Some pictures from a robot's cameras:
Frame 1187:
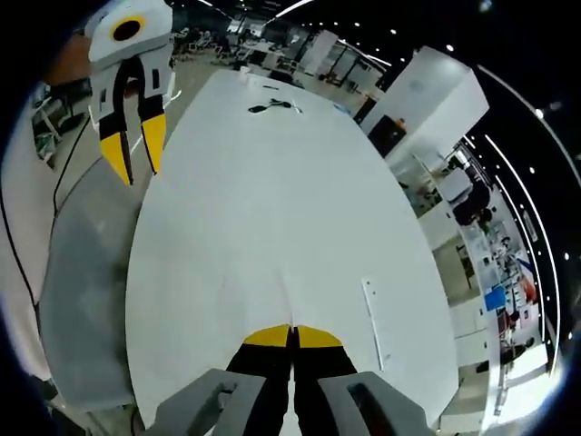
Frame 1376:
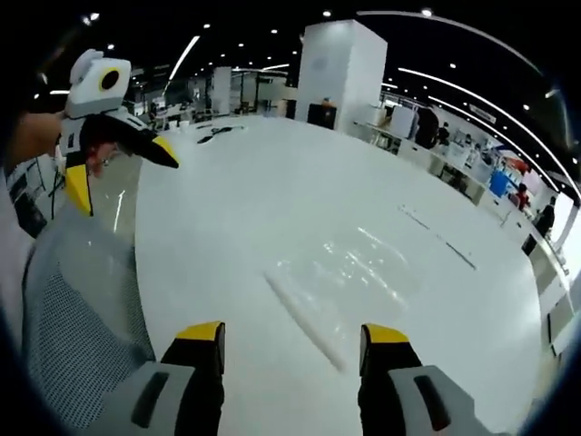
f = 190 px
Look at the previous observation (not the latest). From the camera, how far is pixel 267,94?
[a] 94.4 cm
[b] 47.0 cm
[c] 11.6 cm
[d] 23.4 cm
a
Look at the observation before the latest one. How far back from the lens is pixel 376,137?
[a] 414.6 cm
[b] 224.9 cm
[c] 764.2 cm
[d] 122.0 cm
b
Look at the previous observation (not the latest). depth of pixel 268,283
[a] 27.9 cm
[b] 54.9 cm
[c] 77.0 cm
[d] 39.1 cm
d
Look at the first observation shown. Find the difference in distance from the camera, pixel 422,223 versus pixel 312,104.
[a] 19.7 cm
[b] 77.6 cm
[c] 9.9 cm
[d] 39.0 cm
b
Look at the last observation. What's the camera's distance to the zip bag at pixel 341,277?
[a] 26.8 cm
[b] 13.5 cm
a
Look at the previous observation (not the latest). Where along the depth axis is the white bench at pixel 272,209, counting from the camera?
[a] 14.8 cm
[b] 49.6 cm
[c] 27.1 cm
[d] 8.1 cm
b
